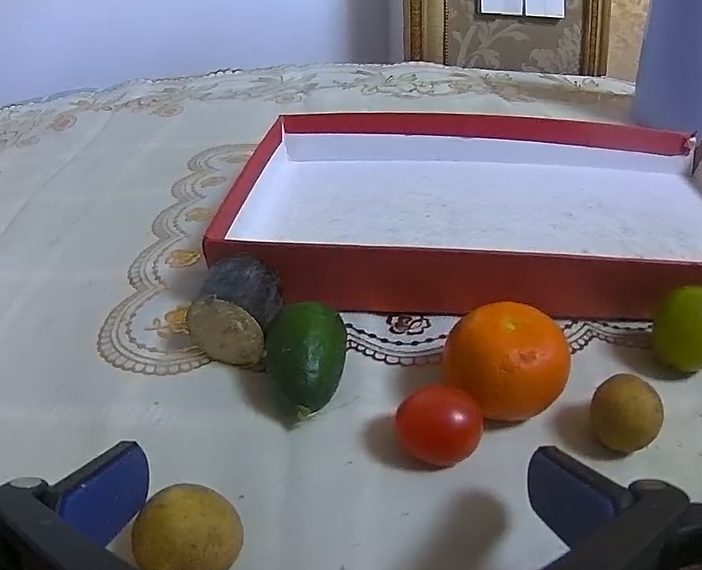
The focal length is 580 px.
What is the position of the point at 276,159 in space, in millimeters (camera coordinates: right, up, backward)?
(-47, 81, -362)

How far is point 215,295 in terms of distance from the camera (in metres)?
0.20

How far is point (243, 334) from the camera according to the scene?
205mm

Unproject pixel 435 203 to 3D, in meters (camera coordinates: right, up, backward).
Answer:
(0.048, 0.047, -0.328)

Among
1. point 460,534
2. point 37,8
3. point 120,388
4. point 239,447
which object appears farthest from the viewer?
point 37,8

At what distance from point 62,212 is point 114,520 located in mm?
292

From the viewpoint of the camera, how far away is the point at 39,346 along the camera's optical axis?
0.23 m

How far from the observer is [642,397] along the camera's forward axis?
166 millimetres

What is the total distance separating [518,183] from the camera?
0.35 m

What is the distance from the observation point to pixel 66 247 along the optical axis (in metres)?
0.30

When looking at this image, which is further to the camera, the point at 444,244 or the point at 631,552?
the point at 444,244

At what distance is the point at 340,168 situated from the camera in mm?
377

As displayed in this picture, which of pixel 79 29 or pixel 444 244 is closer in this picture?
pixel 444 244

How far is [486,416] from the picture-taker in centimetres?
18.3

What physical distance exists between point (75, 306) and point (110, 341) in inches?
1.64

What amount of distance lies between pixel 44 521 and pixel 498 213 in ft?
0.94

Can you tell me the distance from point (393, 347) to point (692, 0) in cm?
44.3

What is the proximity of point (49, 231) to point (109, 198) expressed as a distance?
0.168 ft

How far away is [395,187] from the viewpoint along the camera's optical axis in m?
0.35

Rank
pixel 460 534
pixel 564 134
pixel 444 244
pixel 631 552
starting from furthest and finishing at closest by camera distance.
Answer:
pixel 564 134 > pixel 444 244 > pixel 460 534 > pixel 631 552

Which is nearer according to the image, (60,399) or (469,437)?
(469,437)

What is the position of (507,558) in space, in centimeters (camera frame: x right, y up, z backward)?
(4.3, -7.5, -14.2)

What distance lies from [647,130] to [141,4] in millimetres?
821
